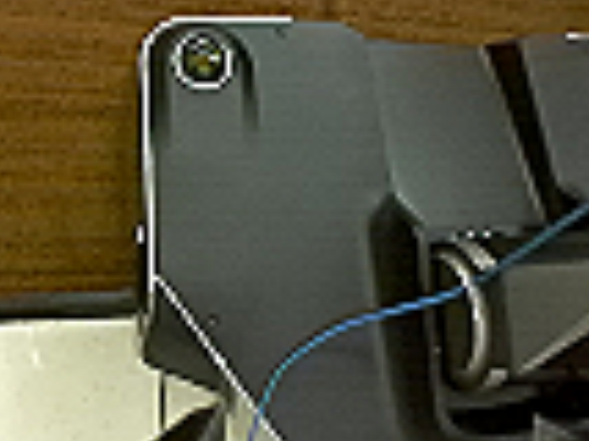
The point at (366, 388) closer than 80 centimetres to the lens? Yes
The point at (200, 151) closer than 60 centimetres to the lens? Yes
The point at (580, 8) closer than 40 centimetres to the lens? No
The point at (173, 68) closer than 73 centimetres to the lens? Yes
